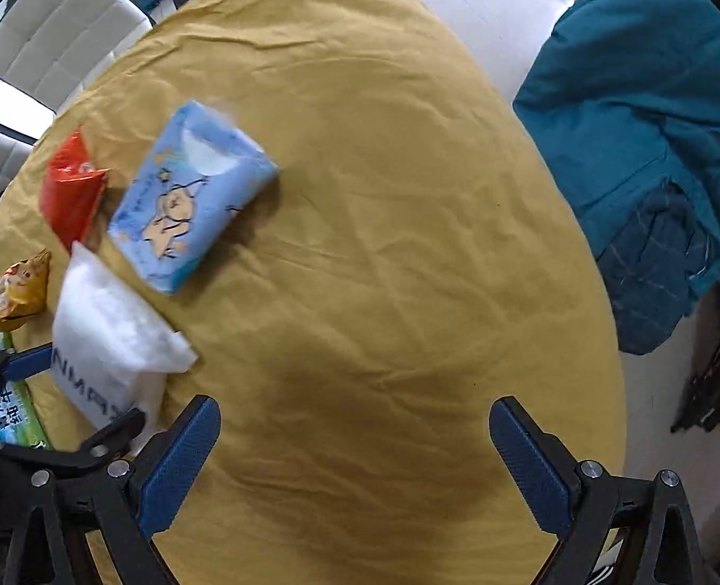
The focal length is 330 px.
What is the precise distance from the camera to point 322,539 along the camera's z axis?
0.594ft

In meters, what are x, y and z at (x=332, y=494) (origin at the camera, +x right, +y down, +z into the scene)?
(-0.017, 0.128, 0.178)

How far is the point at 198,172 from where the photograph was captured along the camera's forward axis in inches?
5.72

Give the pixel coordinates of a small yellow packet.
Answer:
[21, 290]

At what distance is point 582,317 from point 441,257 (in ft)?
0.332

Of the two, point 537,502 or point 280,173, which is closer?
point 537,502

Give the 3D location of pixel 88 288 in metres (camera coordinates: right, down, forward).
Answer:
(-0.169, -0.004, 0.151)

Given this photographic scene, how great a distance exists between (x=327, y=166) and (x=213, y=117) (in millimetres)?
69

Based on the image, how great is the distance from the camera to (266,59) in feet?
0.541

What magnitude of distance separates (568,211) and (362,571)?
0.296 metres

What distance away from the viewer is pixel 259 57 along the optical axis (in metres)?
0.166

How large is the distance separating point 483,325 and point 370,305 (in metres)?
0.062

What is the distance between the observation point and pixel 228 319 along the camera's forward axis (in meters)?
0.176

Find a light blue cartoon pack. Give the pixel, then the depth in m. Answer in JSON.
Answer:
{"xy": [193, 195], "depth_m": 0.146}

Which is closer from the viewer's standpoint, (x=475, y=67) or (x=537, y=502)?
(x=537, y=502)

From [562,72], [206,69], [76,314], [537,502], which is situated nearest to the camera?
[537,502]

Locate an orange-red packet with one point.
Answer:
(69, 195)

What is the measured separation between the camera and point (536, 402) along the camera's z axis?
16.7 cm

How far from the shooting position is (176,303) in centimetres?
18.0

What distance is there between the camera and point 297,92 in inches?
6.45

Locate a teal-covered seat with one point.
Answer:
(662, 122)
